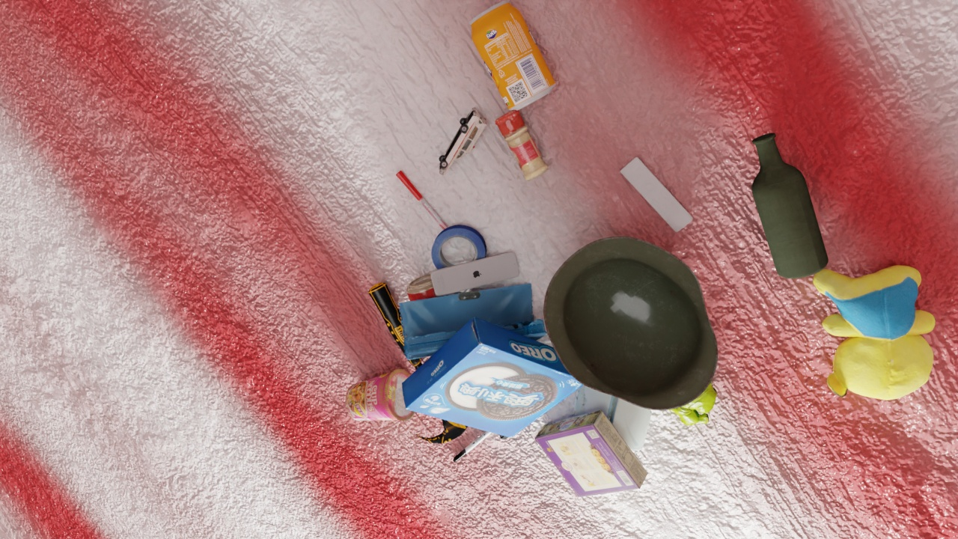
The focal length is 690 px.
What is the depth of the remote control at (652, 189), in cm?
105.0
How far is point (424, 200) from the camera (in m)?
1.153
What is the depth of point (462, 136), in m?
1.073
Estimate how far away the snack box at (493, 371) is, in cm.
112.0
